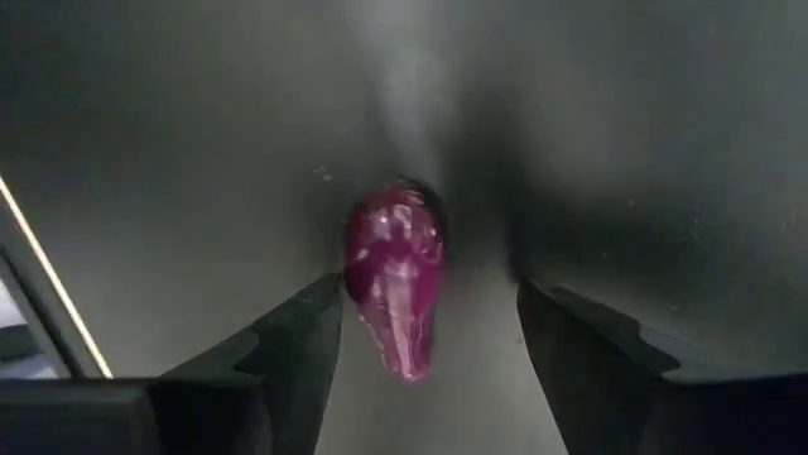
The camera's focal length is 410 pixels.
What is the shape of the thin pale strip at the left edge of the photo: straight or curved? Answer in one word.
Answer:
Straight
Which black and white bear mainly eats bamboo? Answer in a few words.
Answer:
the giant panda
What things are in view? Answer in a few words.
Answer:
shiny purple object, dark surface, two black gripper fingers
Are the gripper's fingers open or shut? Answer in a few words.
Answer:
open, with a gap between
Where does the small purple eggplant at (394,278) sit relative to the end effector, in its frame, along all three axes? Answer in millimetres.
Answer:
Left: 12 millimetres; up: 8 millimetres; back: 6 millimetres.
